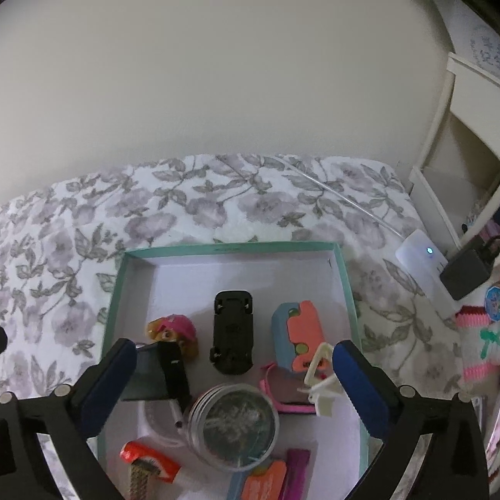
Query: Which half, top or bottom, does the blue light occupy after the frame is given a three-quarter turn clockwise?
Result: Top.
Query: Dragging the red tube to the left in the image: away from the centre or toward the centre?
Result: Away from the centre.
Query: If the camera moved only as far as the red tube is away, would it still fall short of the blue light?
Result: Yes.
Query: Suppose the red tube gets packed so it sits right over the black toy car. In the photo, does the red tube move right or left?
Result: Right.
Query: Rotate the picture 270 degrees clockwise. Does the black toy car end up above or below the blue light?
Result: Below.
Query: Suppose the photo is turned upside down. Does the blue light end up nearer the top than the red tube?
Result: No.
